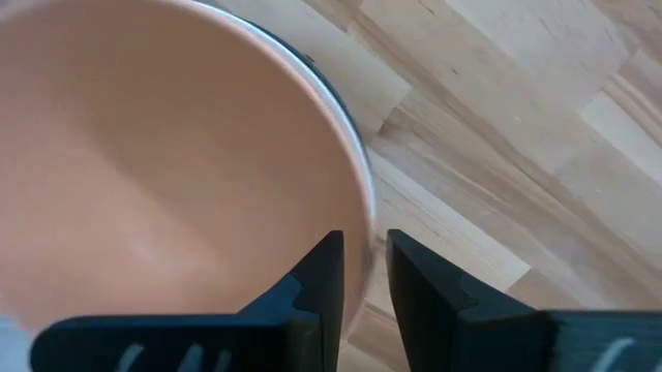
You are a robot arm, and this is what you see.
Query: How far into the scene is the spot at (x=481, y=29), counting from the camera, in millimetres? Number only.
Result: 185
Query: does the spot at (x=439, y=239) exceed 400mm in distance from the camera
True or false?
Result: False
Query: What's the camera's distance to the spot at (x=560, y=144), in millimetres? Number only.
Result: 205
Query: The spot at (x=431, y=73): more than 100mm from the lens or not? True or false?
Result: True
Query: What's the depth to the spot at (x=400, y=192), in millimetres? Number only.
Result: 219
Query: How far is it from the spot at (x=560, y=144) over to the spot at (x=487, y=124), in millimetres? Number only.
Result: 48
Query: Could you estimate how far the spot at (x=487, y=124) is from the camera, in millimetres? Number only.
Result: 202
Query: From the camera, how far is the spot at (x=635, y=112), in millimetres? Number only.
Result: 197
